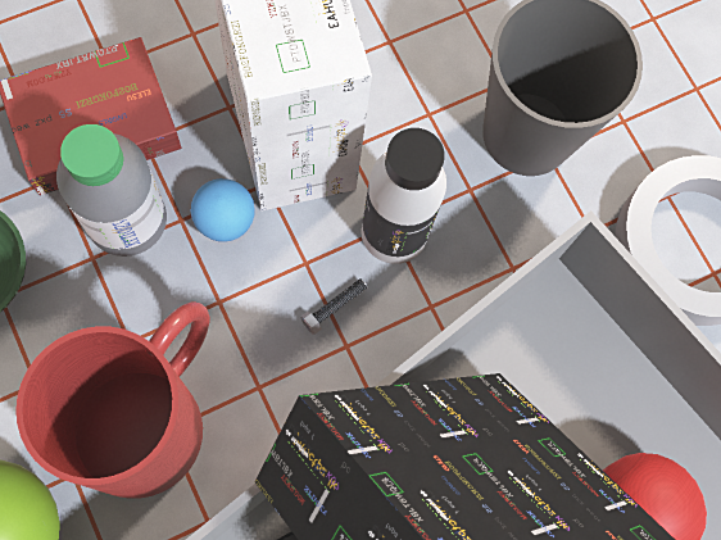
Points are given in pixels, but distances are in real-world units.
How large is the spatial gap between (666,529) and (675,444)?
0.299ft

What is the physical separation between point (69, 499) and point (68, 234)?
162 millimetres

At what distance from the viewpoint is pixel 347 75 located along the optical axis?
473 mm

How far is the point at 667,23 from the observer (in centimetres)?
67.1

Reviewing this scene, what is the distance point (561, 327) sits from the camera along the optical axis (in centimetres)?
60.1

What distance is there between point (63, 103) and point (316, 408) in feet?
0.93

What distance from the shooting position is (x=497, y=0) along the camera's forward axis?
66.9 centimetres

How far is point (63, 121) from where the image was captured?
23.45 inches

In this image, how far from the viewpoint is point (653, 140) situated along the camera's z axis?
0.65 m

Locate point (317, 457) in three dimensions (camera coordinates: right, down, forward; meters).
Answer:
(-0.019, 0.085, 0.434)

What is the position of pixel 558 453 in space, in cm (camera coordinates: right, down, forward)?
(10.4, 9.7, 50.4)

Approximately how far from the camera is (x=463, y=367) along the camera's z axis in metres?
0.59

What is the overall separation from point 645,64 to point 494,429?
1.002 ft

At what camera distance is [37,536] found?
50.0 cm

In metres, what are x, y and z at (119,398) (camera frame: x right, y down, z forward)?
(-0.143, 0.076, 0.573)

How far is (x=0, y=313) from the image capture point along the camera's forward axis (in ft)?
1.93
